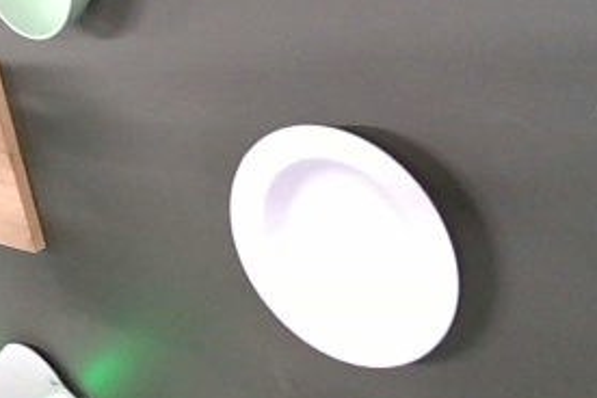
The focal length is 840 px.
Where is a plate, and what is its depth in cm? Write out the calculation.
Pixel: (342, 241)
Endpoints: (254, 145), (434, 347)
Size in the image = √((434 − 254)² + (347 − 145)²) = 271 px
Actual size ≈ 22.0 cm
Distance = focal length × actual size / size in the image = 840 × 22.0 / 271 = 68.2 cm
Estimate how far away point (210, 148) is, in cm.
78.2
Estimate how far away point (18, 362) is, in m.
1.103
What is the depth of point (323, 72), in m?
0.675
